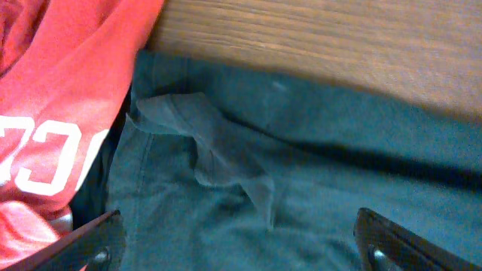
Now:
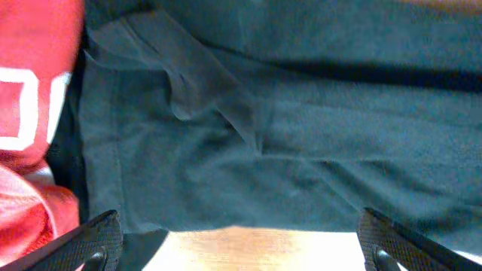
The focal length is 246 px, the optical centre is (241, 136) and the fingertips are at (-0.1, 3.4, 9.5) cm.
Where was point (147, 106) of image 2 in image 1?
[172, 168]
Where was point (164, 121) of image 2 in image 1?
[186, 184]
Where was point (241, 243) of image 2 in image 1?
out of view
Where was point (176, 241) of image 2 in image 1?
out of view
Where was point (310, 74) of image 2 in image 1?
[323, 156]
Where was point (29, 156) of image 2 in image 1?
[56, 202]
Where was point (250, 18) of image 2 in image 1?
[274, 102]
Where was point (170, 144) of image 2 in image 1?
[188, 206]
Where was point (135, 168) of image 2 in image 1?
[152, 225]
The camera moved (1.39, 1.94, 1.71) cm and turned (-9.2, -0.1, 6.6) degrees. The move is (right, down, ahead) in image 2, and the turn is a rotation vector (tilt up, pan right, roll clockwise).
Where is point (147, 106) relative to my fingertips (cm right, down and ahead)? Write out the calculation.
In image 1: (172, 168)
Lens distortion: small
Corrected for the turn = (172, 168) rotated by (9.2, 0.1, -6.6) degrees = (175, 136)
Shift in y = 136 - 106 = 30 px
Pixels from centre = 136 - 136 = 0 px
Depth = (focal length · move down - pixels from centre · move ahead) / shift = (246 · 1.94 - 0 · 1.71) / 30 = (477.24 - 0) / 30 = 477.24 / 30 = 15.9 cm
Right of the camera = (x - centre x) · depth / focal length = (147 - 241) · 15.9 / 246 = -6.1 cm
Down from the camera = (y - centre y) · depth / focal length = (106 - 136) · 15.9 / 246 = -1.9 cm
From the fingertips = (right, down, depth) - fingertips = (-6.1, -1.9, 15.9) - (-0.1, 3.4, 9.5) = (-6.0, -5.3, 6.4) cm
If I closed now, would that point be between the fingertips? no
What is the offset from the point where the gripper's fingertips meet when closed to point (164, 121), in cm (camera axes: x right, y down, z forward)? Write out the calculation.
In image 1: (186, 184)
Lens distortion: small
Corrected for the turn = (186, 184) rotated by (9.2, 0.1, -6.6) degrees = (191, 150)
Shift in y = 150 - 121 = 29 px
Pixels from centre = 150 - 136 = 14 px
Depth = (focal length · move down - pixels from centre · move ahead) / shift = (246 · 1.94 - 14 · 1.71) / 29 = (477.24 - 23.94) / 29 = 453.3 / 29 = 15.6 cm
Right of the camera = (x - centre x) · depth / focal length = (164 - 241) · 15.6 / 246 = -4.9 cm
Down from the camera = (y - centre y) · depth / focal length = (121 - 136) · 15.6 / 246 = -1.0 cm
From the fingertips = (right, down, depth) - fingertips = (-4.9, -1.0, 15.6) - (-0.1, 3.4, 9.5) = (-4.8, -4.4, 6.1) cm
If I closed now, would that point be between the fingertips? no
